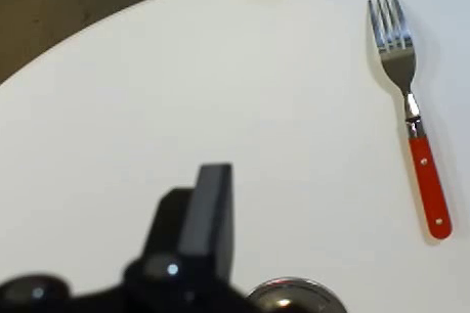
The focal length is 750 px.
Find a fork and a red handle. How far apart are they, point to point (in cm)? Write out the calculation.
Fork: pixel (395, 46), depth ~ 55.3 cm
Red handle: pixel (422, 159), depth ~ 57.0 cm
Difference in the image plane ~ 8.7 cm
Depth difference = 57.0 - 55.3 = 1.7 cm
Distance = sqrt(difference in the image plane**2 + depth difference**2) = sqrt(8.7**2 + 1.7**2) = 8.9 cm
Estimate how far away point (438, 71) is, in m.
0.570
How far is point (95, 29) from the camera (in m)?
0.588
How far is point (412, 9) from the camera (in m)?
0.561
